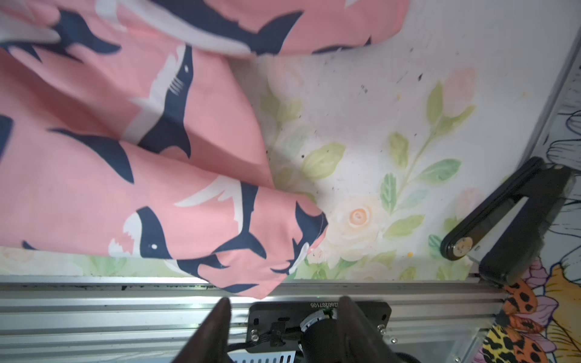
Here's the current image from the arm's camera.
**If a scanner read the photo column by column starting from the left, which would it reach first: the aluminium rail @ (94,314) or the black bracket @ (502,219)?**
the aluminium rail

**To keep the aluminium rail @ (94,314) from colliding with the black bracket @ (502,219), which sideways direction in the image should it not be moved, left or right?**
right

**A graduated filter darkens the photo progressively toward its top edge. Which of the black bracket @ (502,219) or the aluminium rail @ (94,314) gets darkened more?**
the black bracket

